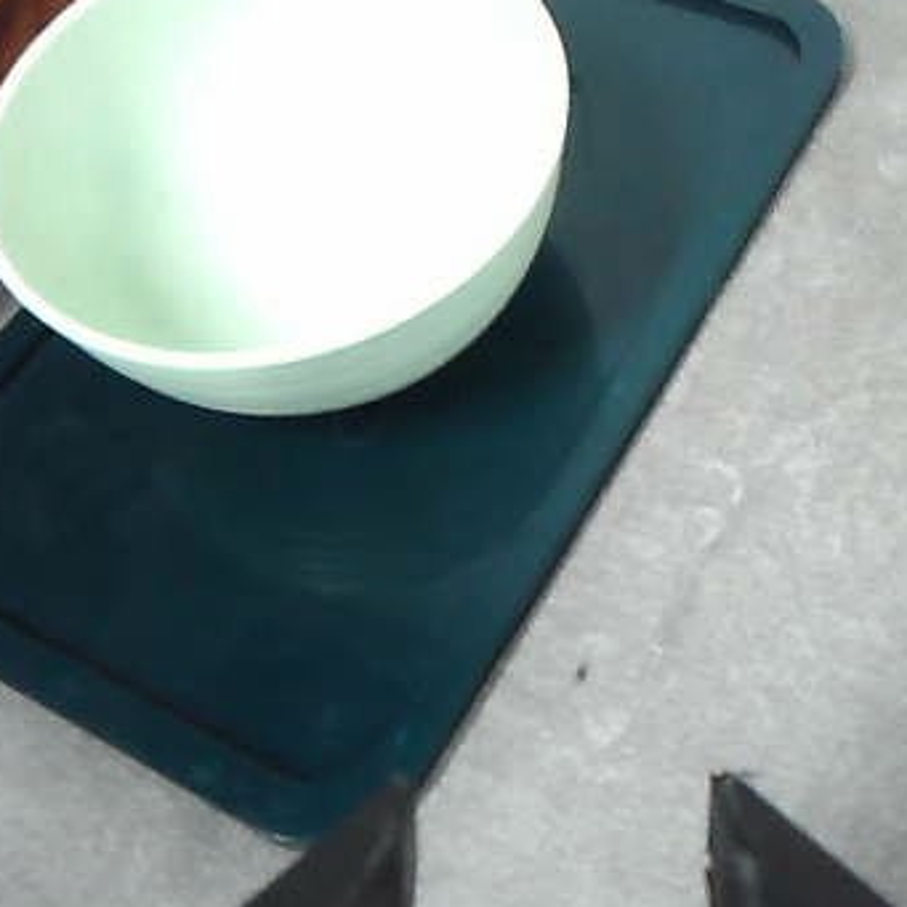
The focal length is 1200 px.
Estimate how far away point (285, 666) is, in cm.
27.2
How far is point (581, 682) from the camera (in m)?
0.27
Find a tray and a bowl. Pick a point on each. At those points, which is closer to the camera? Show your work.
Tray: at (216, 615), depth ≈ 27.9 cm
Bowl: at (269, 147), depth ≈ 32.1 cm
Comparison: 27.9 < 32.1
Answer: tray
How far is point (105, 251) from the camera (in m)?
0.29
